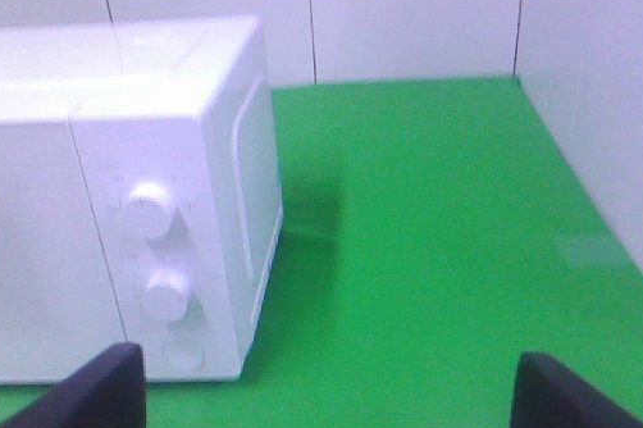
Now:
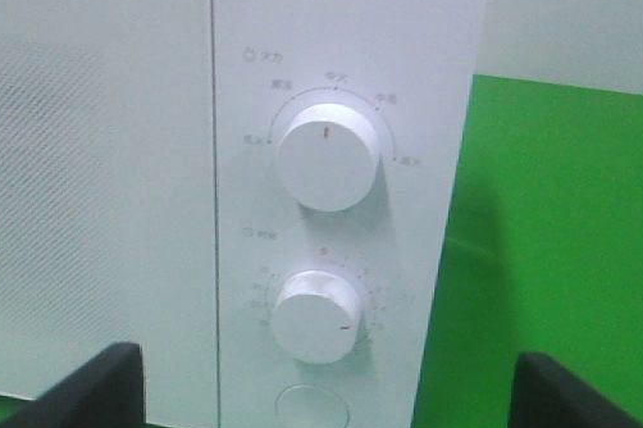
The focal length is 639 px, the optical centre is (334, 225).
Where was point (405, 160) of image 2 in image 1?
[189, 207]
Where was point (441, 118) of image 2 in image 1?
[200, 185]
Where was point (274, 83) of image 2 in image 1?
[115, 180]
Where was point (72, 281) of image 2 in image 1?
[31, 301]
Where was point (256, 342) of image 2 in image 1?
[142, 317]
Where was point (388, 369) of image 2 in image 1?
[218, 317]
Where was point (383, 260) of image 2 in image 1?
[196, 259]
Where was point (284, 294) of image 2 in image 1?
[147, 288]
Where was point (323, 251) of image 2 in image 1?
[163, 260]
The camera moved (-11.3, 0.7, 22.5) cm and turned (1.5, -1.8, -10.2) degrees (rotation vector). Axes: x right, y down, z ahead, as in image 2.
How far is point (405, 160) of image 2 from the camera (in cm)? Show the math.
Match in image 1: (189, 207)
Lens distortion: small
Corrected for the turn = (189, 207) rotated by (-1.5, 1.8, 10.2) degrees = (214, 200)
Parallax in x = 214 - 405 = -191 px
Pixels from centre = 214 - 334 = -120 px
Depth = (focal length · move right - pixels from centre · move ahead) / parallax = (639 · (-11.3) - (-120) · 22.5) / (-191) = (-7220.7 - (-2700)) / (-191) = -4520.7 / (-191) = 23.7 cm
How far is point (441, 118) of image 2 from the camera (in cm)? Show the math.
Match in image 1: (200, 185)
Lens distortion: small
Corrected for the turn = (200, 185) rotated by (-1.5, 1.8, 10.2) degrees = (229, 181)
Parallax in x = 229 - 441 = -212 px
Pixels from centre = 229 - 334 = -105 px
Depth = (focal length · move right - pixels from centre · move ahead) / parallax = (639 · (-11.3) - (-105) · 22.5) / (-212) = (-7220.7 - (-2362.5)) / (-212) = -4858.2 / (-212) = 22.9 cm
